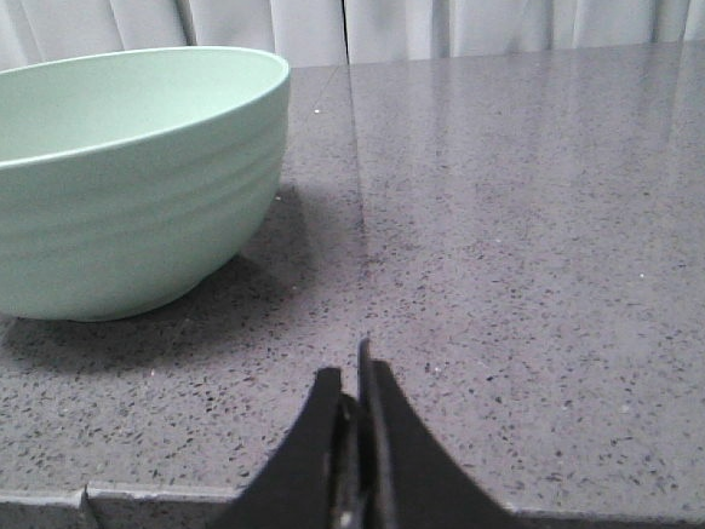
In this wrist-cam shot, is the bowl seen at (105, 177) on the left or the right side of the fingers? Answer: Left.
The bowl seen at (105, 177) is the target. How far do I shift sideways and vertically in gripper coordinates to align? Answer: Left by 8.3 cm / up by 2.2 cm.
